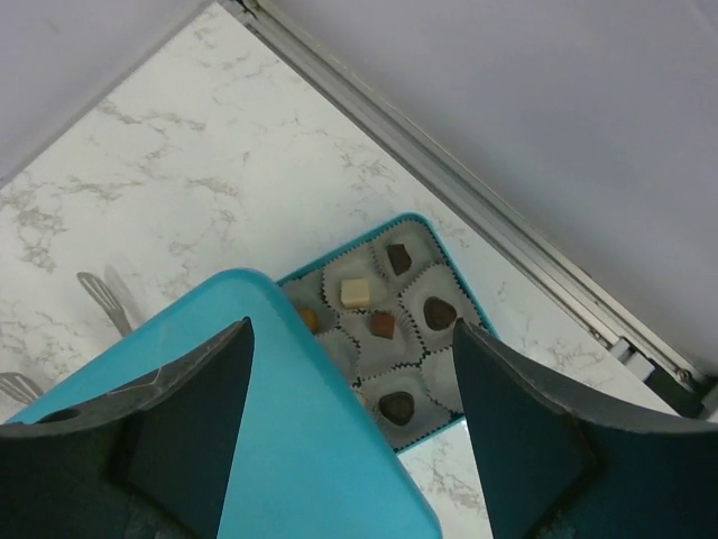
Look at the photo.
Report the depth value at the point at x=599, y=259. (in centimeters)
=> I'd estimate 42.4 cm.
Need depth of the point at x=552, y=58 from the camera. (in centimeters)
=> 28.8 cm or so.
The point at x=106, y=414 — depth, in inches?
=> Depth: 2.9 in.
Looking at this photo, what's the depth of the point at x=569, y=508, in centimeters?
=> Approximately 7.0 cm.
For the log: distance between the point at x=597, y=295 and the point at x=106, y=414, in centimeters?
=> Looks like 47.0 cm.
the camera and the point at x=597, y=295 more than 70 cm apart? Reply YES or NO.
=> NO
